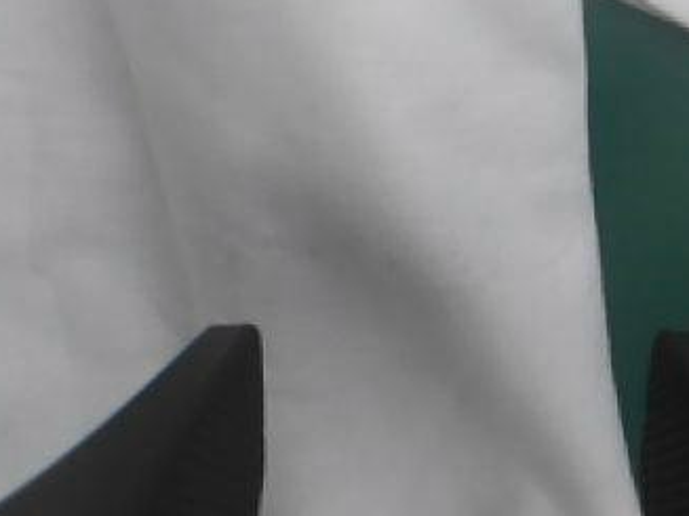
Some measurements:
Q1. How far is the white T-shirt @ (178,22) from where the fingertips are in centimeters? Just the number.
A1. 7.5

